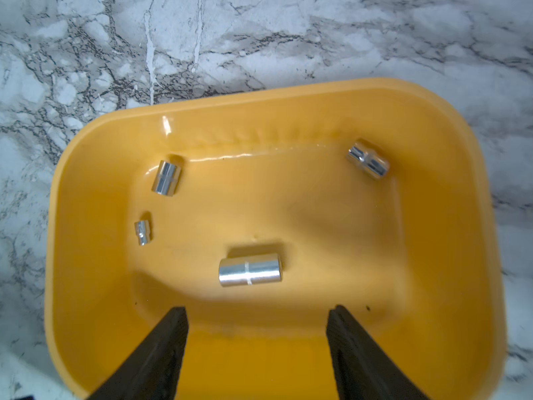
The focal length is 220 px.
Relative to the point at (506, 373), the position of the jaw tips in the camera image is higher.
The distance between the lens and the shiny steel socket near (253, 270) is 16.7cm.
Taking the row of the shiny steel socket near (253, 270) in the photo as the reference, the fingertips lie below it.
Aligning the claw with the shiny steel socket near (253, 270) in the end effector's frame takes 0.5cm to the left and 3.3cm down.
